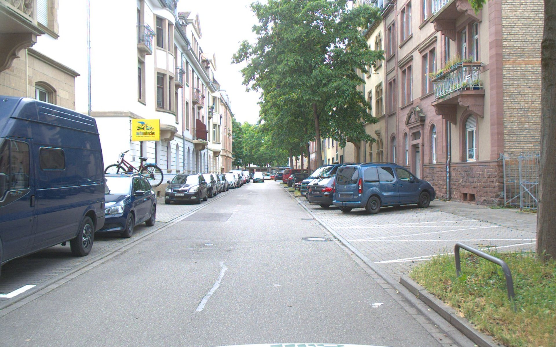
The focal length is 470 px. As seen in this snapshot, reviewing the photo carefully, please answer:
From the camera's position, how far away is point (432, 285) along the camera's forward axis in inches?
232

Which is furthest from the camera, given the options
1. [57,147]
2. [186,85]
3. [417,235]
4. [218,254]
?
[186,85]

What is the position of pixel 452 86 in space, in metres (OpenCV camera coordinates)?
(6.94, -3.27, 19.10)

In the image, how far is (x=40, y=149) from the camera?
6.78 metres

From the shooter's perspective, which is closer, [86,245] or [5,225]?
[5,225]

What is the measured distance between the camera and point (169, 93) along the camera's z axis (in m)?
29.4

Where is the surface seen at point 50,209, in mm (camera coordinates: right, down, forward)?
(-3536, 562, 7118)

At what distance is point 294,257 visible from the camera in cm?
880

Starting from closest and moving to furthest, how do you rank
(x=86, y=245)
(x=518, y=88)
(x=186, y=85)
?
(x=86, y=245)
(x=518, y=88)
(x=186, y=85)

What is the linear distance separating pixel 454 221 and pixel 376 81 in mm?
23098

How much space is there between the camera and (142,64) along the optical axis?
25.4 meters

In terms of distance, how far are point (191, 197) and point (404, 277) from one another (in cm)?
1711

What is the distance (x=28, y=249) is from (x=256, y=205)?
17.7 m

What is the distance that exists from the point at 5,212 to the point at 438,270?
18.6ft

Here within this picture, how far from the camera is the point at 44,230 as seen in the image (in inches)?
272

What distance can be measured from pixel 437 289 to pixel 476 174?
1458 cm

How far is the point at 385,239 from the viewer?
11118 mm

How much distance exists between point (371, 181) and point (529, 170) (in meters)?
5.81

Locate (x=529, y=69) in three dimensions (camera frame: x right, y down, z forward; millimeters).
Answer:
(9085, -3554, 17229)

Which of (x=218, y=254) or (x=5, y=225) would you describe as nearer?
(x=5, y=225)

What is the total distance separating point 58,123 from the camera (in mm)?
7571

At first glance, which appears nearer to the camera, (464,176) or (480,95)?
(480,95)

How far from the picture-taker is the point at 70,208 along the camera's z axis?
306 inches
